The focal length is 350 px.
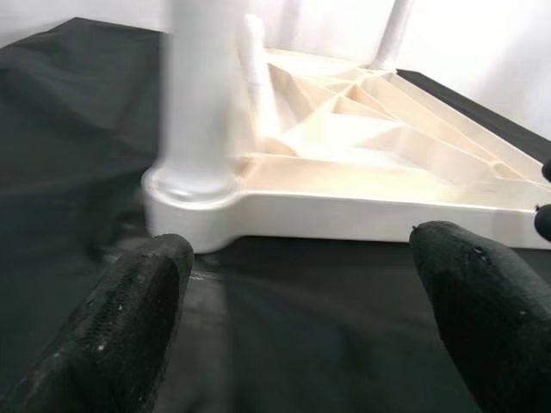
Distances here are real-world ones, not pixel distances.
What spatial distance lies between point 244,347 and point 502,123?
21.91 inches

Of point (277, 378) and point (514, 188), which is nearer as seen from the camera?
point (277, 378)

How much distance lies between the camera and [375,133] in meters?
0.338

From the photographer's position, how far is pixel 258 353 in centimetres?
15.7

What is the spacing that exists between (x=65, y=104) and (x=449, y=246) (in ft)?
1.217

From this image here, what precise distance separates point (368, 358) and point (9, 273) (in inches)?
6.93

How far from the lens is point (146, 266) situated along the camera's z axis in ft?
0.245

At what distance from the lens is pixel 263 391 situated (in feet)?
0.469

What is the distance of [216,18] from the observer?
14.6 cm

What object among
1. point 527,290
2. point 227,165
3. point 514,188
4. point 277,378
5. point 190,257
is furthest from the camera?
point 514,188

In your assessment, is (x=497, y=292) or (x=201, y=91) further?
(x=201, y=91)

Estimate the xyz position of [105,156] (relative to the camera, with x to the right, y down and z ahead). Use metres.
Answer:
(-0.135, -0.040, 0.273)

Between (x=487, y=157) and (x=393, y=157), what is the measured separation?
83mm

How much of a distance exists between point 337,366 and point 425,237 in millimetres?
93

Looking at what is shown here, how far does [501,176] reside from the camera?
0.947 ft

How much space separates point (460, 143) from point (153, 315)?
1.155ft

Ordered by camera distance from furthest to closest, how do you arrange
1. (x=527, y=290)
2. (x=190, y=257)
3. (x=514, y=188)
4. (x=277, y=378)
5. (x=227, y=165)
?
(x=514, y=188) > (x=227, y=165) > (x=277, y=378) > (x=190, y=257) > (x=527, y=290)

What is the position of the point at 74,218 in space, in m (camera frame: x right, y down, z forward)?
(-0.119, 0.007, 0.204)

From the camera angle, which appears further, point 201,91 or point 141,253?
point 201,91

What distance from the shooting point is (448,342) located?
7.9 centimetres

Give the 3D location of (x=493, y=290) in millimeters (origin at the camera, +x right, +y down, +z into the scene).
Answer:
(41, 16, 65)

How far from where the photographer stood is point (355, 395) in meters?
0.146

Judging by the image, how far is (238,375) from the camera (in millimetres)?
146
